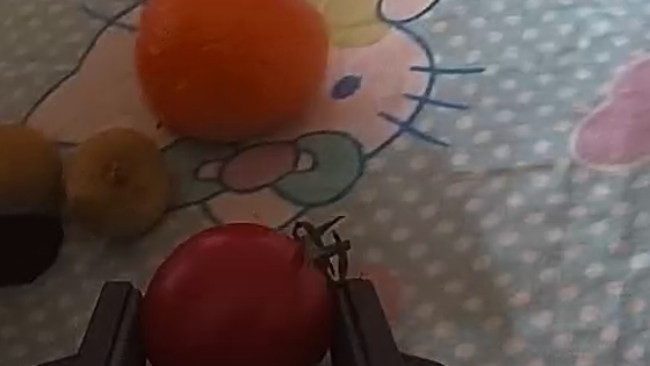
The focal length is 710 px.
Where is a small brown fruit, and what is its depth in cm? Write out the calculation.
Pixel: (117, 184)
Opposite edges: (113, 128), (121, 238)
Size in the image = sqrt((121 - 113)^2 + (238 - 128)^2) = 110 px
Physical size ≈ 2.3 cm
Depth = focal length * physical size / size in the image = 710 * 2.3 / 110 = 14.8 cm
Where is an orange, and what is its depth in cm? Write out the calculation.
Pixel: (226, 47)
Opposite edges: (135, 48), (327, 48)
Size in the image = 327 - 135 = 192 px
Physical size ≈ 4.2 cm
Depth = focal length * physical size / size in the image = 710 * 4.2 / 192 = 15.5 cm
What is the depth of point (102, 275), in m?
0.146
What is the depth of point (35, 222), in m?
0.139
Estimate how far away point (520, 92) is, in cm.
15.0
